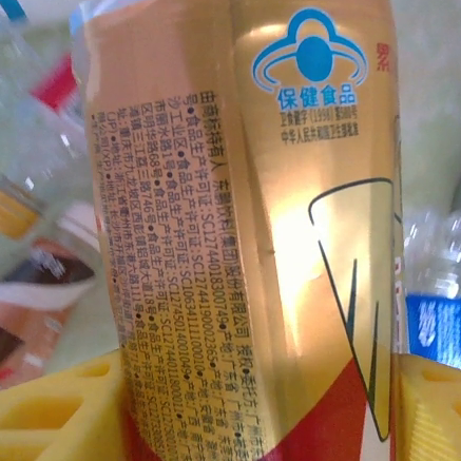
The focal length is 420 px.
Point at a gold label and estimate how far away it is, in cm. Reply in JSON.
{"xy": [242, 103], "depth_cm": 6.0}
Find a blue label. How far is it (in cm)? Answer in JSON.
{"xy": [445, 326], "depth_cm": 20.2}
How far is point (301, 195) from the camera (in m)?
0.062
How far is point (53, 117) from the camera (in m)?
0.201
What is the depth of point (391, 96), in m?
0.068
